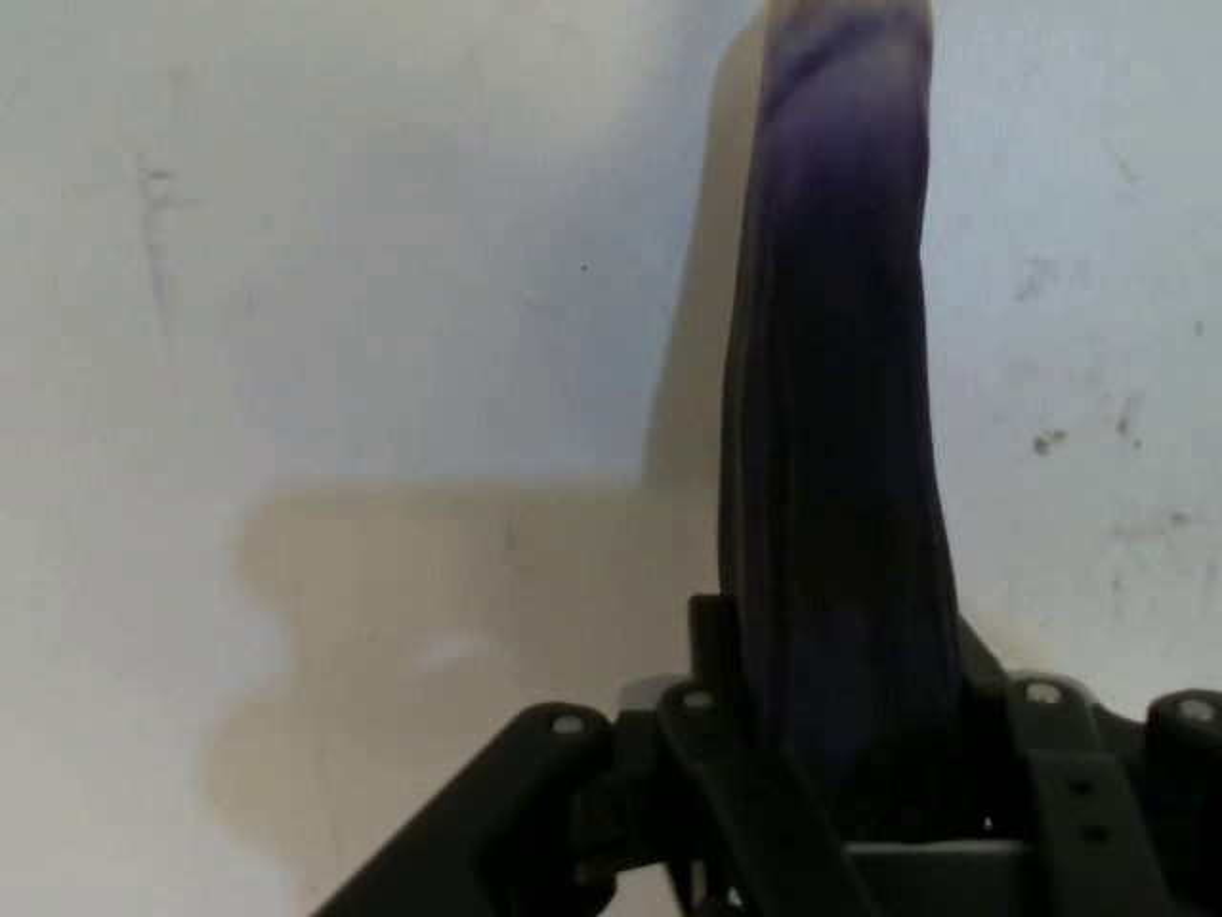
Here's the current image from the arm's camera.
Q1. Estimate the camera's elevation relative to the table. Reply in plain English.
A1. The camera is 9.4 inches above the table.

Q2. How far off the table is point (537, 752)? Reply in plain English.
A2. Relative to the table, the height of point (537, 752) is 4.5 inches.

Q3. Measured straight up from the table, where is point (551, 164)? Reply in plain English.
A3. Measured up from the table, point (551, 164) is at 0.0 inches.

